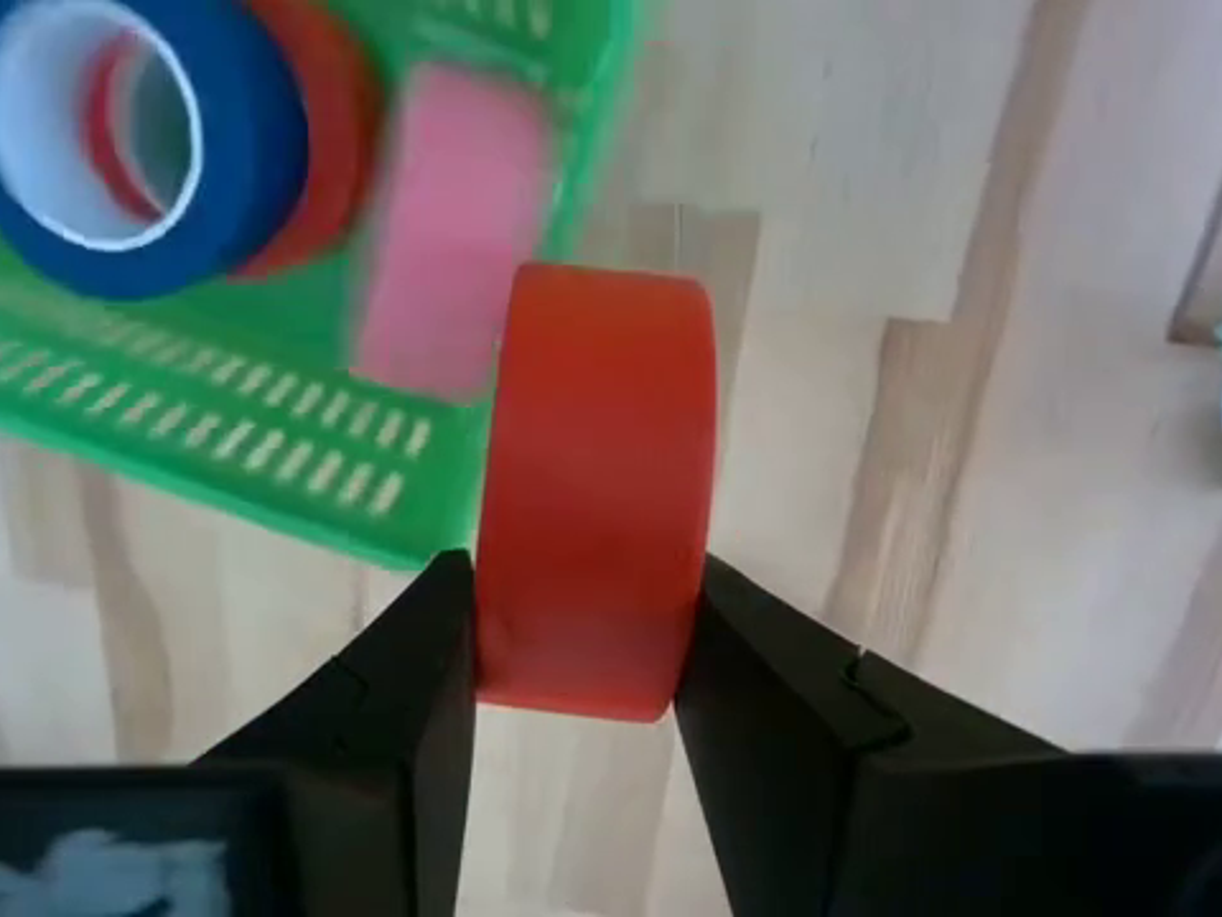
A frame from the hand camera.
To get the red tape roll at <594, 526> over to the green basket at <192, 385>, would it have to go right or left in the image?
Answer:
left
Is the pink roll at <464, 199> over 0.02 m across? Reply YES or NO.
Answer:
YES
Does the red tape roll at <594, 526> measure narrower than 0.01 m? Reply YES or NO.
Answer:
NO
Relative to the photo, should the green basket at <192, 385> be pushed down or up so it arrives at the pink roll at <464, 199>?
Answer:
up
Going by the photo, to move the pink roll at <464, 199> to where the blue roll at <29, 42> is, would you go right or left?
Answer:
left
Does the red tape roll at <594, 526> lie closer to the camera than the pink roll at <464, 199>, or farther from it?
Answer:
closer
